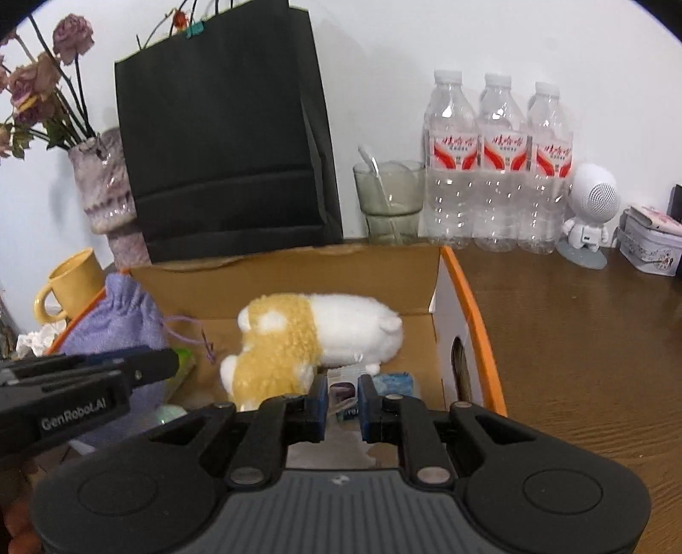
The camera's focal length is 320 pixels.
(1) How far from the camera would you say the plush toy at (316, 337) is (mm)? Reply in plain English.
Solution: Estimated at 215 mm.
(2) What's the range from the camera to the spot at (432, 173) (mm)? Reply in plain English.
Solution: Roughly 334 mm.
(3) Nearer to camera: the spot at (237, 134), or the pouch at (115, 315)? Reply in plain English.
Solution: The pouch at (115, 315), by the look of it.
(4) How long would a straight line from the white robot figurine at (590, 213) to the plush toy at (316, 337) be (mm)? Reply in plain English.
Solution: I get 370 mm.
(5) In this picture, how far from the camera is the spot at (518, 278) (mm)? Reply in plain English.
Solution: Close to 322 mm.
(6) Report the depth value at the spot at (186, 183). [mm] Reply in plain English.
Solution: It's roughly 318 mm from the lens.
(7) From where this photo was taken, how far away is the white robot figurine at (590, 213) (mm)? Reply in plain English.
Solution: Its depth is about 298 mm.
